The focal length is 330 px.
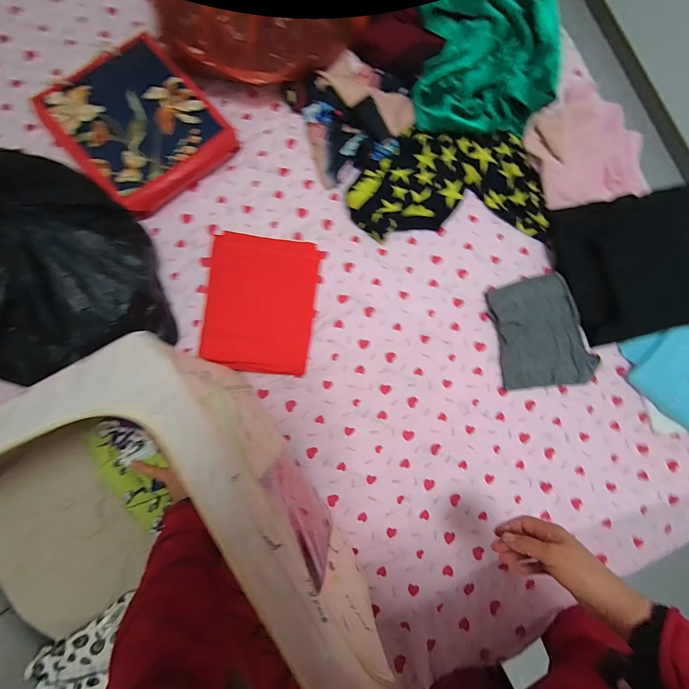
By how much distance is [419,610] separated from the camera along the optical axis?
56.2 cm

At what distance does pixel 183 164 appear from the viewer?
613mm

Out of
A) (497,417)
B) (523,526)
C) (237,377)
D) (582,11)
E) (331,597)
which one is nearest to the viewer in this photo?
(331,597)

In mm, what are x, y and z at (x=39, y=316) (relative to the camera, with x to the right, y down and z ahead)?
(-439, -40, 471)

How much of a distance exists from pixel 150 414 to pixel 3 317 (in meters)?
0.350

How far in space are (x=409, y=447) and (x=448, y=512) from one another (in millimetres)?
136

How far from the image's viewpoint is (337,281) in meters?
0.645

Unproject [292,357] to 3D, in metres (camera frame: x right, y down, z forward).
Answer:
(-0.099, 0.025, 0.626)

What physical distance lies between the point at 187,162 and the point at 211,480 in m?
0.588

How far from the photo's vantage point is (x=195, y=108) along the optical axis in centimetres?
62.7

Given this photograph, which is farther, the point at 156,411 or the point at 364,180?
the point at 364,180

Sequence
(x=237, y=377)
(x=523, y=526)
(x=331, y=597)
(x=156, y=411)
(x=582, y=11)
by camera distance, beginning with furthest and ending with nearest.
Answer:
(x=582, y=11), (x=237, y=377), (x=523, y=526), (x=331, y=597), (x=156, y=411)

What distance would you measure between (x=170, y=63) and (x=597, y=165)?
87.9cm

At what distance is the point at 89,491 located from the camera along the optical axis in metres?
0.476

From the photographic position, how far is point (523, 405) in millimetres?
656

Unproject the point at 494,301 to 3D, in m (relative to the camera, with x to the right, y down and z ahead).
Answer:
(0.302, -0.086, 0.657)

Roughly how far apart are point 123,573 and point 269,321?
0.436m

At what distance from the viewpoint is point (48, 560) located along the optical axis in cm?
45.9

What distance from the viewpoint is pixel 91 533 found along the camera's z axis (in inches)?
18.74

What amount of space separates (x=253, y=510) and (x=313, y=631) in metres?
0.117

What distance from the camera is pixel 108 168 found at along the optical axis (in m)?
0.587

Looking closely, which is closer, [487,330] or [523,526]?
[523,526]

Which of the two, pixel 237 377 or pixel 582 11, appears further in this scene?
pixel 582 11
